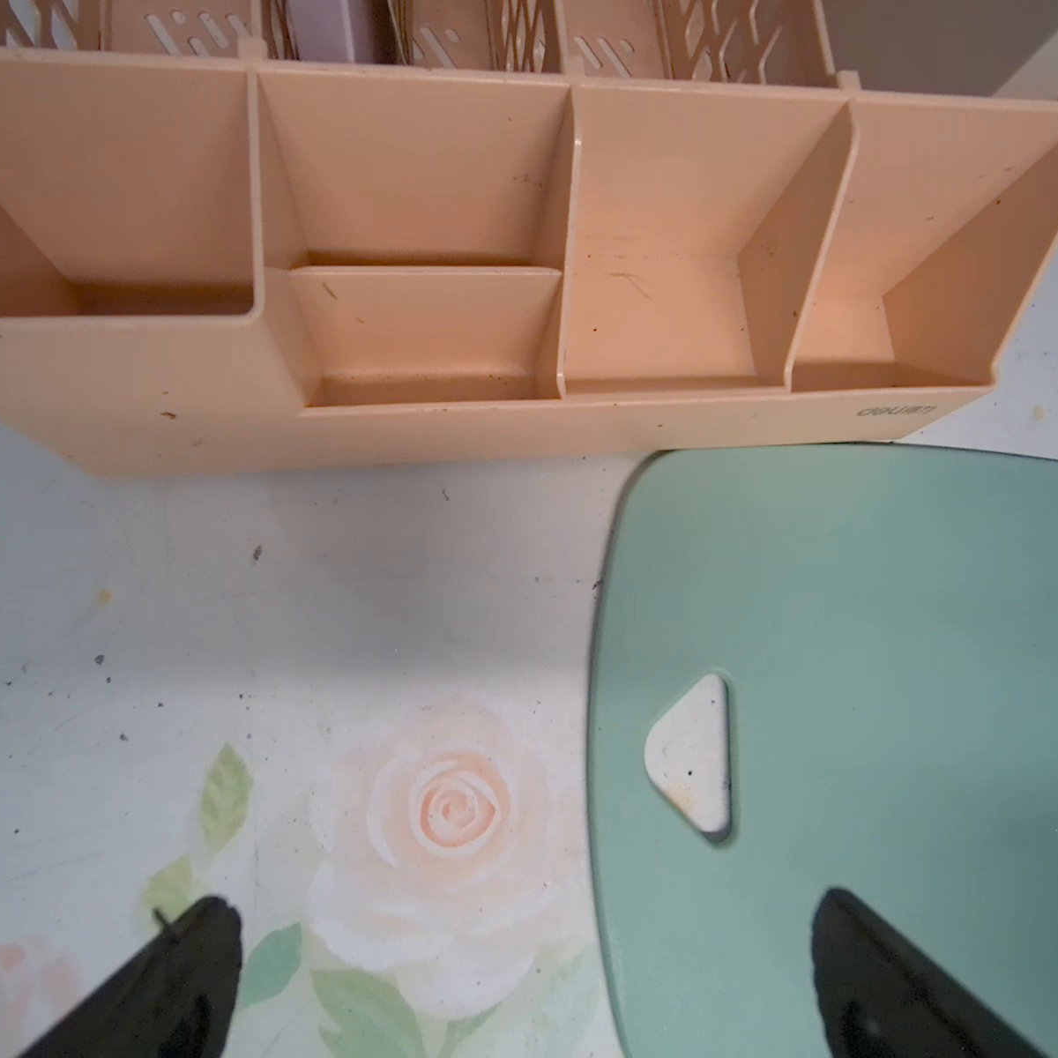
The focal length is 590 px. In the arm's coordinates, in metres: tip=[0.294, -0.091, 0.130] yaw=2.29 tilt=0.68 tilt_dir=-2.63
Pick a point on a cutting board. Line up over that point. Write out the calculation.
Cutting board: at (968, 626)
Where the gripper would land: (475, 767)
Error right in the image ≈ 0.208 m
Error up in the image ≈ 0.049 m
Image right, in the arm's axes = (cos(yaw), sin(yaw)) = (cos(2.29), sin(2.29)) = (-0.659, 0.752)
Image up, in the arm's axes = (-sin(yaw), cos(yaw)) = (-0.752, -0.659)
Move = error right × image right + error up × image up = 0.208 × (-0.659, 0.752) + 0.049 × (-0.752, -0.659) = (-0.174, 0.124) m
Target = tip + move = (0.294, -0.091) + (-0.174, 0.124) = (0.120, 0.033) m
Length of the move = √((-0.174)² + 0.124²) = 0.214 m
Lined up already (within 0.02 m)? 0.214 ≥ 0.02, so no
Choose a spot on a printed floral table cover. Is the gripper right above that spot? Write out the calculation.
Printed floral table cover: at (63, 699)
Where the gripper would land: (475, 767)
Error right in the image ≈ -0.137 m
Error up in the image ≈ 0.024 m
Image right, in the arm's axes = (cos(yaw), sin(yaw)) = (cos(2.29), sin(2.29)) = (-0.659, 0.752)
Image up, in the arm's axes = (-sin(yaw), cos(yaw)) = (-0.752, -0.659)
Move = error right × image right + error up × image up = -0.137 × (-0.659, 0.752) + 0.024 × (-0.752, -0.659) = (0.072, -0.119) m
Target = tip + move = (0.294, -0.091) + (0.072, -0.119) = (0.366, -0.210) m
Length of the move = √(0.072² + (-0.119)²) = 0.139 m
Lined up (within 0.02 m)? 0.139 ≥ 0.02, so no
